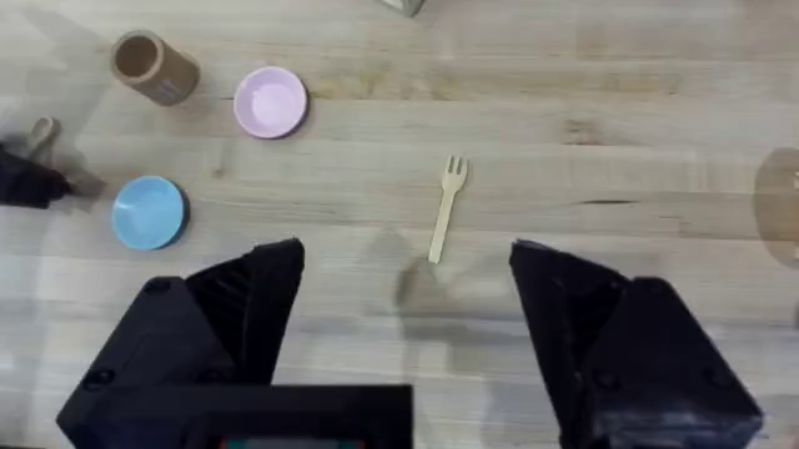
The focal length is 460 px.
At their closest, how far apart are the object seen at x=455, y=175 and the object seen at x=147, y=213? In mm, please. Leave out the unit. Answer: 257
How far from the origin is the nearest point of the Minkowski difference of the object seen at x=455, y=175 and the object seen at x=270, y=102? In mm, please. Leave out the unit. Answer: 157
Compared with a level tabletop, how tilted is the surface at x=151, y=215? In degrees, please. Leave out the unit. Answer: 1
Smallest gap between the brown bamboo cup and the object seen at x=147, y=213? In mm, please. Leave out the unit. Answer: 76
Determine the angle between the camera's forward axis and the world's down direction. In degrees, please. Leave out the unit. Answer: 9
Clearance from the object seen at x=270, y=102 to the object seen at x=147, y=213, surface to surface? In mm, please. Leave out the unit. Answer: 95
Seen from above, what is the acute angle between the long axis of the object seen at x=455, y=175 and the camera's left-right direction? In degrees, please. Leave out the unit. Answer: 78
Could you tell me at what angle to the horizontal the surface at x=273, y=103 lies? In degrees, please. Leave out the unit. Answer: 3
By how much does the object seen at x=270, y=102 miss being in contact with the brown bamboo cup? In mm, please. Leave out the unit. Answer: 48
